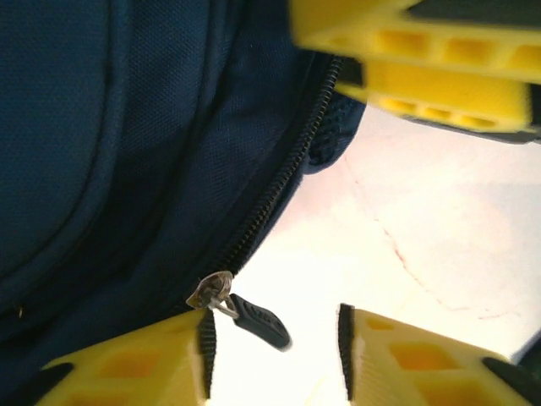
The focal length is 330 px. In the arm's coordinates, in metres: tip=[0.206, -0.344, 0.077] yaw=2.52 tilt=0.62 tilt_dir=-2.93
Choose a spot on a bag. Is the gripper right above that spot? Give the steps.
Bag: at (166, 124)
Where the gripper would land: (219, 281)
Offset right in the image ≈ -0.029 m
Offset up in the image ≈ 0.056 m
Image right, in the arm's axes = (cos(yaw), sin(yaw)) = (cos(2.52), sin(2.52)) = (-0.813, 0.582)
Image up, in the arm's axes = (-sin(yaw), cos(yaw)) = (-0.582, -0.813)
Move = offset right * image right + offset up * image up = -0.029 * (-0.813, 0.582) + 0.056 * (-0.582, -0.813) = (-0.009, -0.062) m
New position = tip + move = (0.206, -0.344) + (-0.009, -0.062) = (0.197, -0.406) m
Length of the move = sqrt((-0.009)^2 + (-0.062)^2) = 0.063 m
Lined up (within 0.02 m)? 0.063 >= 0.02, so no
